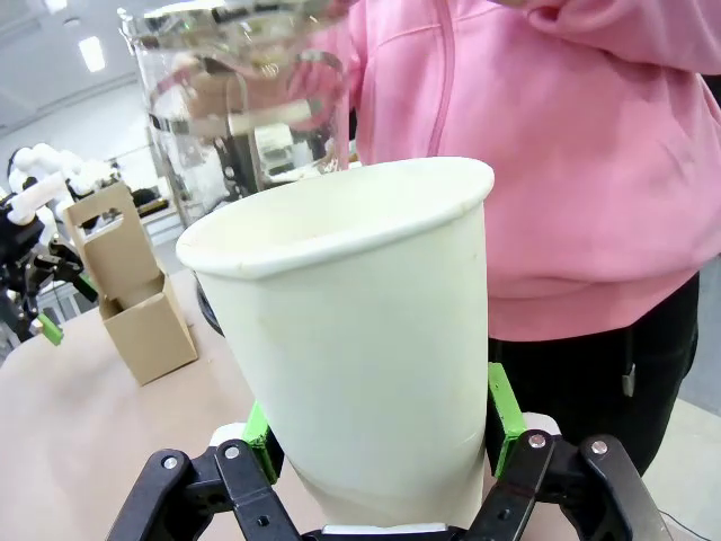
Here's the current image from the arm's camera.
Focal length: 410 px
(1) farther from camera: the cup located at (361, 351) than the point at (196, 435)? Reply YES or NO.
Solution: NO
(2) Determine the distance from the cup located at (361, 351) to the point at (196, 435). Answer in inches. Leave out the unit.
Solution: 12.6
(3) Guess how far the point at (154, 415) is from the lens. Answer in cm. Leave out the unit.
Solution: 36.8
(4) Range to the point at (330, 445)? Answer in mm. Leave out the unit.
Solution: 91
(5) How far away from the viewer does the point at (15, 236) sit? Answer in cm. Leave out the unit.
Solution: 33.1
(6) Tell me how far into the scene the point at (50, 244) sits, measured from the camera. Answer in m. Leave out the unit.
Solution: 0.414
